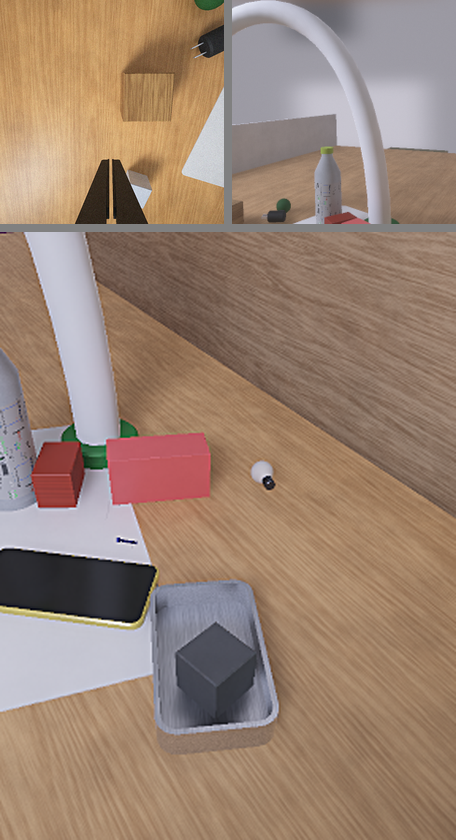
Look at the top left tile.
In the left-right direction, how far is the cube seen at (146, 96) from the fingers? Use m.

Right: 0.042 m.

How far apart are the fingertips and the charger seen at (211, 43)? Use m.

Roughly 0.195 m.

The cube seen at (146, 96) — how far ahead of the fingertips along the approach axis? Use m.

Roughly 0.083 m.

